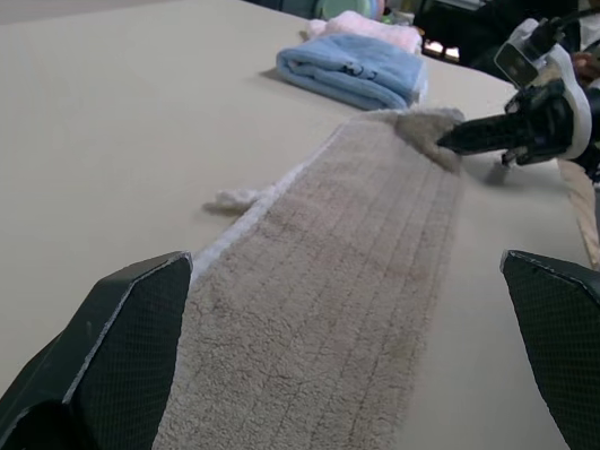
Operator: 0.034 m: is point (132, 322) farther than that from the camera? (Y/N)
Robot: Y
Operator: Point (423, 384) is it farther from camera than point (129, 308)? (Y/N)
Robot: Y
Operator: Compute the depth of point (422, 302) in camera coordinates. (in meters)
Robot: Along the camera's viewing axis, point (422, 302) is 0.227 m out.
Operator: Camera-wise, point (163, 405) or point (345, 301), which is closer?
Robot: Of point (163, 405) and point (345, 301), the lower depth value goes to point (163, 405).
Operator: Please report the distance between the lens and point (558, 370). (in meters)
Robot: The distance between the camera and point (558, 370) comes out to 0.078 m.
